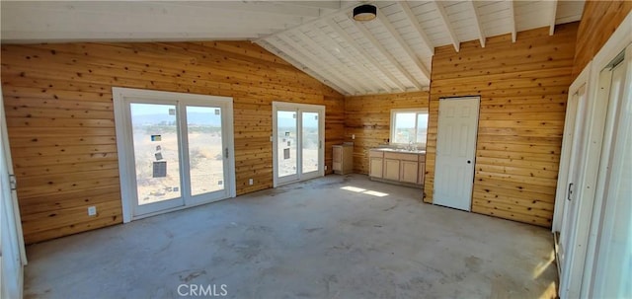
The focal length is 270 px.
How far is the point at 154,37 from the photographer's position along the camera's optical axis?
3.69 metres

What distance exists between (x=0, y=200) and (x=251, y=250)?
7.03 ft

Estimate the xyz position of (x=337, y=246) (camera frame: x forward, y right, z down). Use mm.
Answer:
(3203, 257, 1169)

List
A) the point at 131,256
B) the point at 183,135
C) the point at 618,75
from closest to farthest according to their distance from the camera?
the point at 618,75 < the point at 131,256 < the point at 183,135

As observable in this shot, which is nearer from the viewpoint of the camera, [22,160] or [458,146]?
[22,160]

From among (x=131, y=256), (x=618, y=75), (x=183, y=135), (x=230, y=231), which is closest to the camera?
(x=618, y=75)

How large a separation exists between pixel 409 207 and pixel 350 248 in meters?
1.94

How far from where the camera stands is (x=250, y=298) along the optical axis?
2283mm

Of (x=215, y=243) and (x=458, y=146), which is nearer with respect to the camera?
(x=215, y=243)

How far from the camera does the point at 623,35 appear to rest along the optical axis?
1.43m

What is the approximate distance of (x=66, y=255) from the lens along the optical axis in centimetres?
299

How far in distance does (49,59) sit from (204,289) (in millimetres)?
3314

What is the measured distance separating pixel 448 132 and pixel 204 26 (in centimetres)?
415

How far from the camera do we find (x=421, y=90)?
21.0ft

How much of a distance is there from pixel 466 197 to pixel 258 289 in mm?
3747

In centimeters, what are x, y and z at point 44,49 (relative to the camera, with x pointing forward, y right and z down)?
(315, -323, -119)

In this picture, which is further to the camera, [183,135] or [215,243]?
[183,135]

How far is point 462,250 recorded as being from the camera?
123 inches

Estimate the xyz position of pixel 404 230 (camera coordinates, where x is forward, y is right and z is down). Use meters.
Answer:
(3.68, 1.23, 1.12)

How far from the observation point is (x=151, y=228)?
372cm

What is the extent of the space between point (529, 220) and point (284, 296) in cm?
386

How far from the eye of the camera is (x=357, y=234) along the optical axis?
139 inches

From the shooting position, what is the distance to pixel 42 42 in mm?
3129
